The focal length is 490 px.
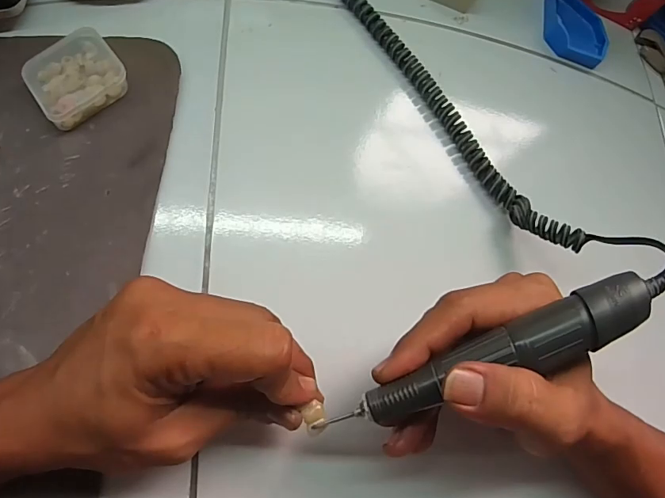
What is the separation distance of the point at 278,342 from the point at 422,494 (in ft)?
0.50

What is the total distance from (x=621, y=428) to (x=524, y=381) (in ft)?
0.39

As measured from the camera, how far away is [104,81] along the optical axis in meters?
0.26

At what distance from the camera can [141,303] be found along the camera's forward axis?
17.8 centimetres

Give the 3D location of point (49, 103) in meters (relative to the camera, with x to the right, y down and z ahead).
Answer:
(-0.166, -0.095, 0.252)

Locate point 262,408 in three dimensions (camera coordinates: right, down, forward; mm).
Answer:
(-31, 72, 211)

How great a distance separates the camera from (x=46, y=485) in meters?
0.22

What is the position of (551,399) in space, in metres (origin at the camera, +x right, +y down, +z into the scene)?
(0.095, 0.059, 0.183)

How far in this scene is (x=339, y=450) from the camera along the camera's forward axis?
255mm

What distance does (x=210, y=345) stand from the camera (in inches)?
6.68

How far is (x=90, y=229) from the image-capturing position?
0.823 ft

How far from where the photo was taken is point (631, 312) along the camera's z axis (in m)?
0.19

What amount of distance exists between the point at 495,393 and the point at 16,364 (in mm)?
248

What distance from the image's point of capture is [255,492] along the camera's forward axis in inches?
9.58

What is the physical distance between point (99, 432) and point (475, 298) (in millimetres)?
171

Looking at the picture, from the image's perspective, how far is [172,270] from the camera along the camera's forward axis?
260mm
